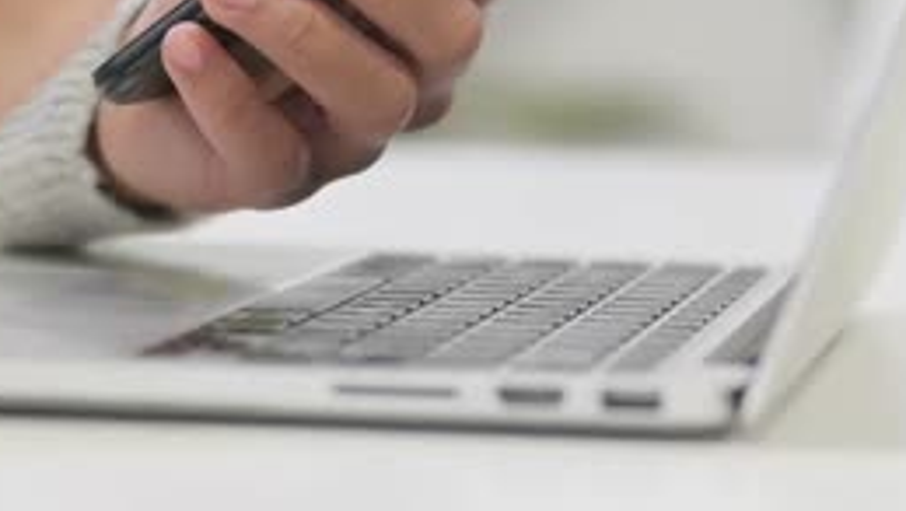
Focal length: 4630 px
Question: From this vantage point, how far off is the laptop keyboard, in inches? Just the number.
Answer: 41.7

